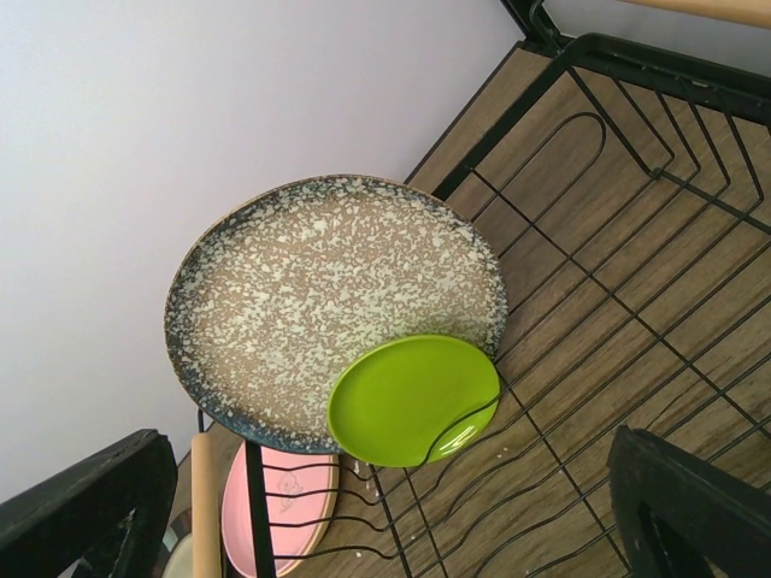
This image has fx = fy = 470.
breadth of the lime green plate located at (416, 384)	151 millimetres.
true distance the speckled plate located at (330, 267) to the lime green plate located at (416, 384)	130 millimetres.
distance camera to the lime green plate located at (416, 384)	409 millimetres.
